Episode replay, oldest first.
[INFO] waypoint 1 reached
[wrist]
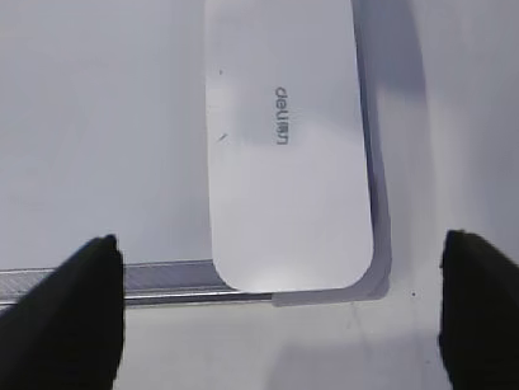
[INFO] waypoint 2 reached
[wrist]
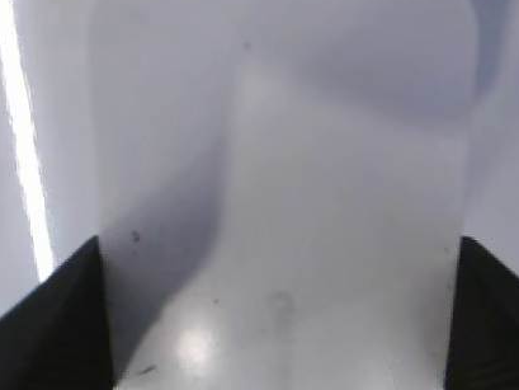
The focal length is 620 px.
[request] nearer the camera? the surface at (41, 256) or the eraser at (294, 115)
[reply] the eraser at (294, 115)
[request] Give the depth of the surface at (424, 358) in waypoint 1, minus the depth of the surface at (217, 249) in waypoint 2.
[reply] 6.0 inches
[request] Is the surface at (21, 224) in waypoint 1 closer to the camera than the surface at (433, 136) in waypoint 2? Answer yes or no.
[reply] no
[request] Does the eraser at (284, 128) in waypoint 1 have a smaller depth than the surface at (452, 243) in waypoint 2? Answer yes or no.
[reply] no
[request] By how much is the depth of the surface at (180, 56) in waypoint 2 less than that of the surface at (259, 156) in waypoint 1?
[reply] 5.7 inches
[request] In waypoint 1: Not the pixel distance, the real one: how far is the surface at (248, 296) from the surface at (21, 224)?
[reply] 4.1 inches
